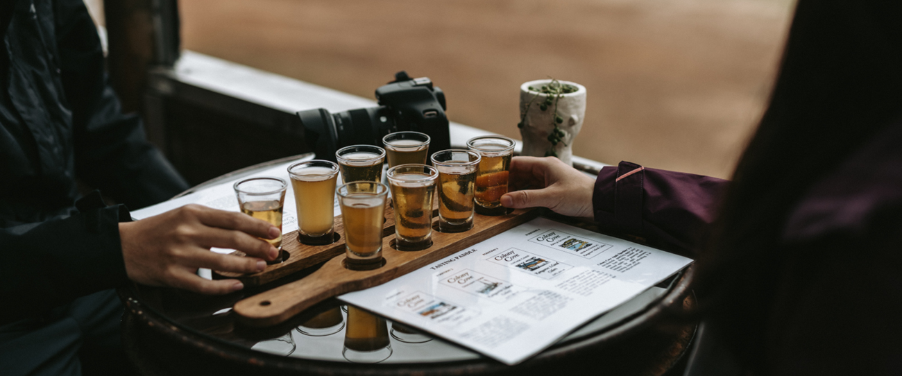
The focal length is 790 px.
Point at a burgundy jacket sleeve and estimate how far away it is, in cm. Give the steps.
Pixel: (657, 204)
Opposite edges: (594, 194), (716, 212)
Apparent size = sqrt((716 - 594)^2 + (212 - 194)^2) = 123 px
Physical size: about 12.1 cm
Distance from the camera = focal length * physical size / apparent size = 790 * 12.1 / 123 = 77.7 cm
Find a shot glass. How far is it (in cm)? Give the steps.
Pixel: (363, 223)
Opposite edges: (361, 181), (363, 270)
Apparent size = sqrt((363 - 361)^2 + (270 - 181)^2) = 89 px
Physical size: about 7.5 cm
Distance from the camera = focal length * physical size / apparent size = 790 * 7.5 / 89 = 66.6 cm
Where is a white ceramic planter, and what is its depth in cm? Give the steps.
Pixel: (546, 121)
Opposite edges: (542, 156), (560, 81)
Apparent size = sqrt((560 - 542)^2 + (156 - 81)^2) = 77 px
Physical size: about 8.7 cm
Distance from the camera = focal length * physical size / apparent size = 790 * 8.7 / 77 = 89.3 cm
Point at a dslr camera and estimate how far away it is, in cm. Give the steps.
Pixel: (381, 119)
Opposite edges: (305, 135), (444, 105)
Apparent size = sqrt((444 - 305)^2 + (135 - 105)^2) = 142 px
Physical size: about 15.9 cm
Distance from the camera = focal length * physical size / apparent size = 790 * 15.9 / 142 = 88.5 cm
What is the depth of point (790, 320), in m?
0.477
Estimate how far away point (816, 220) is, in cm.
45.4
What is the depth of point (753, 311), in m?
0.523
